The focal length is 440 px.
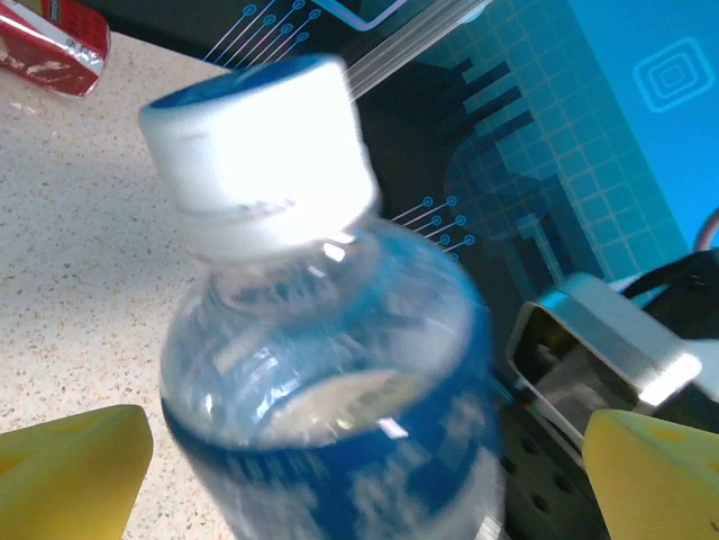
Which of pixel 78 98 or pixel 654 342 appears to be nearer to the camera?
pixel 654 342

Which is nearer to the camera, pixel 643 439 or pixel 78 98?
pixel 643 439

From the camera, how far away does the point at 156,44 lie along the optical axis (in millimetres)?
515

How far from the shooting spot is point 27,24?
1.034ft

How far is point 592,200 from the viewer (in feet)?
2.119

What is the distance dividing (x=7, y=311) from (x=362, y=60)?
64.6cm

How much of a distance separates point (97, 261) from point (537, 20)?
0.667 metres

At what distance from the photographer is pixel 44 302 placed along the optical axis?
309 mm

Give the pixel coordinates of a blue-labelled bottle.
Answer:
(326, 371)

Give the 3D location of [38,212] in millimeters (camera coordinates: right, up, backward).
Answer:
(-244, 43, -328)

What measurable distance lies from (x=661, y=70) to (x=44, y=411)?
768 millimetres

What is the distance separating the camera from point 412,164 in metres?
0.775

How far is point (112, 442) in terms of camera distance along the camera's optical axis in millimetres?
81

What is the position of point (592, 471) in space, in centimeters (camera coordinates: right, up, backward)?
(4.8, -4.2, -9.0)

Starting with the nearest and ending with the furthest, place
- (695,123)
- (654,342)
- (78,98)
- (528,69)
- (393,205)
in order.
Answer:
(654,342) < (78,98) < (695,123) < (528,69) < (393,205)

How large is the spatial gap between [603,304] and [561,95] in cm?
62.4

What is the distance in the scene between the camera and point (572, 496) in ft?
0.498

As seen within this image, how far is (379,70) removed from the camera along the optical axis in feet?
2.480
